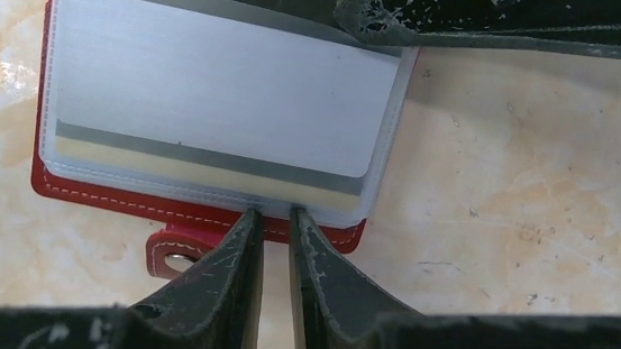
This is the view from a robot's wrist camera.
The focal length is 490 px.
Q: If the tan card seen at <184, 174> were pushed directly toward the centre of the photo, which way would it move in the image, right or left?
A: right
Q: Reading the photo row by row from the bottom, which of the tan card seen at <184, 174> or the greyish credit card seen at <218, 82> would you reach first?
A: the tan card
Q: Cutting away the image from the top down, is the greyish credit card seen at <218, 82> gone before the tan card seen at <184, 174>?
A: yes
